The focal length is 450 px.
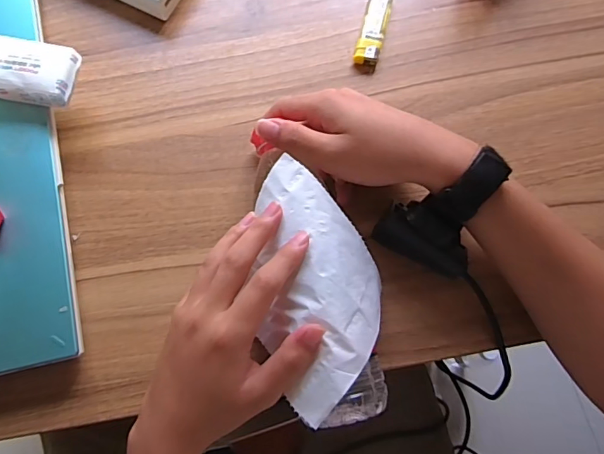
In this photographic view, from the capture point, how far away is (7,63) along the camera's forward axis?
34.4 centimetres

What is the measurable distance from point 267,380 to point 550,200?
11.37 inches

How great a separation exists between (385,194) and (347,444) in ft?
0.98

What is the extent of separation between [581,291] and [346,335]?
0.522 feet

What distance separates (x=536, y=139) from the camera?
410mm

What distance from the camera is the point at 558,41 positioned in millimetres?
440

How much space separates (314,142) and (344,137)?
0.070 ft

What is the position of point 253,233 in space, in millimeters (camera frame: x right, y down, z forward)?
(-33, 5, 298)

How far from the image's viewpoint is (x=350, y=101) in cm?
33.0

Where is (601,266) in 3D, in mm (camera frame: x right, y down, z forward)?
(200, 27, 318)

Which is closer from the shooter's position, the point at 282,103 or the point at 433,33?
the point at 282,103

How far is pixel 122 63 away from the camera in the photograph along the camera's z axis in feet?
1.35

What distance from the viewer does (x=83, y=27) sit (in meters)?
0.42

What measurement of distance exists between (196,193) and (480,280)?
0.24 metres

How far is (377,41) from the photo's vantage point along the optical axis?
41.9 cm

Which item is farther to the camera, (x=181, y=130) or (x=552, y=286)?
(x=181, y=130)

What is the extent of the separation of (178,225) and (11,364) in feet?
0.53

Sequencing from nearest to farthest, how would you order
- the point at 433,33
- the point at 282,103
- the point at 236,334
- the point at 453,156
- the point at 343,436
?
1. the point at 236,334
2. the point at 453,156
3. the point at 282,103
4. the point at 433,33
5. the point at 343,436

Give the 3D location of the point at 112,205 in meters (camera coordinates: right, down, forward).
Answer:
(-0.161, -0.018, 0.371)

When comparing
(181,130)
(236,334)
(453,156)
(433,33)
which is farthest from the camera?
(433,33)

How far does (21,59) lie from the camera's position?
0.35 metres

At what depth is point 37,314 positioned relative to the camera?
319mm

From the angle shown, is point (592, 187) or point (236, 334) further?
point (592, 187)
